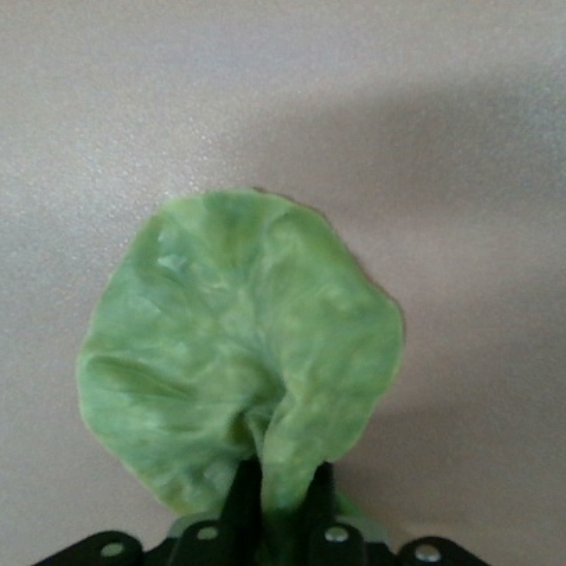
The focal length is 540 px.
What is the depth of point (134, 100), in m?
0.14
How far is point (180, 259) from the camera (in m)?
0.13
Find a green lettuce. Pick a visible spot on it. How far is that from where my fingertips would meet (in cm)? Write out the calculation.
Where the fingertips would meet: pixel (284, 510), depth ≈ 16.4 cm
Green lettuce: pixel (241, 341), depth ≈ 13.6 cm
Ahead = object depth − fingertip depth = 13.6 − 16.4 = -2.8 cm
Right of the fingertips ≈ -0.9 cm
Down from the fingertips ≈ -5.3 cm
Straight-line distance = √(ahead² + right² + down²) = √((-2.8)² + (-0.9)² + (-5.3)²) = 6.1 cm
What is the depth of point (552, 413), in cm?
14.7
